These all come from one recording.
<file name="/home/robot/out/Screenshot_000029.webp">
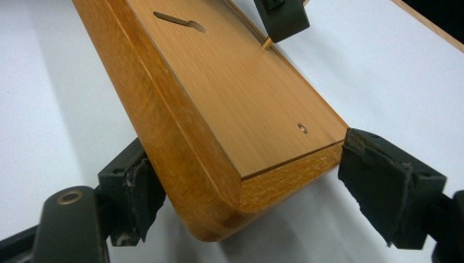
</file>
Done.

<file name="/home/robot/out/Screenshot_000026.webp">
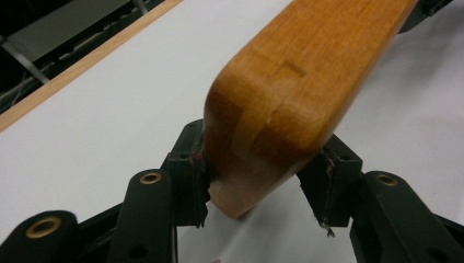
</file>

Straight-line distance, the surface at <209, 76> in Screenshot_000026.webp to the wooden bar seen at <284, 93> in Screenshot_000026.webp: 0.195 m.
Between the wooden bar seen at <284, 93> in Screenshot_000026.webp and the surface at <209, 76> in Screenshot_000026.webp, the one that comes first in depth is the wooden bar seen at <284, 93> in Screenshot_000026.webp.
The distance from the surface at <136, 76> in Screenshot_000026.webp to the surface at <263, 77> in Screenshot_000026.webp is 0.252 m.
